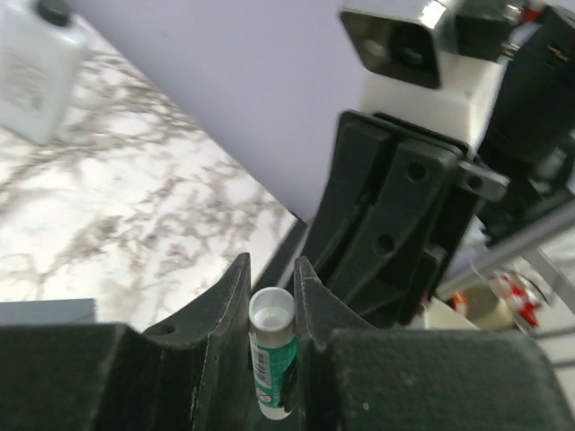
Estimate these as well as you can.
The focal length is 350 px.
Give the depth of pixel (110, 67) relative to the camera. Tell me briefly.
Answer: Roughly 65.0 centimeters.
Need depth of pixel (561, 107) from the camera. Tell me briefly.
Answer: 17.3 centimeters from the camera.
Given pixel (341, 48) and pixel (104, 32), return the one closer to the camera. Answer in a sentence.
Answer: It looks like pixel (341, 48) is nearer.
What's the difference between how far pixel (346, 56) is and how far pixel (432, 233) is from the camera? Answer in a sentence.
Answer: My estimate is 44.6 centimeters.
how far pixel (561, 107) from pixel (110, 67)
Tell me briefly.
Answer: Roughly 70.6 centimeters in a straight line.
